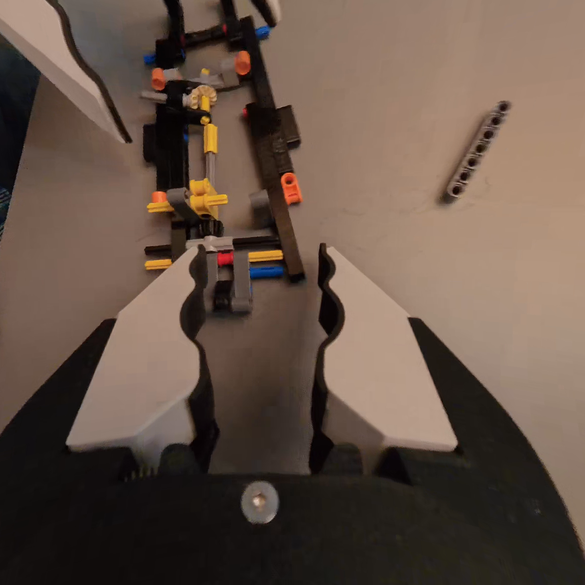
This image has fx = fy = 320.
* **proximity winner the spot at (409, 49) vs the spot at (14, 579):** spot at (14, 579)
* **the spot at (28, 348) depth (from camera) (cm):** 17
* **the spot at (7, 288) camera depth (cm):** 17
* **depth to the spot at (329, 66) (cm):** 18
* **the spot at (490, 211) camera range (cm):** 17
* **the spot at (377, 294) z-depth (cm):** 10
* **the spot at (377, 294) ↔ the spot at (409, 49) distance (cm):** 16
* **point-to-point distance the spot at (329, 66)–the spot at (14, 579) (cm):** 22
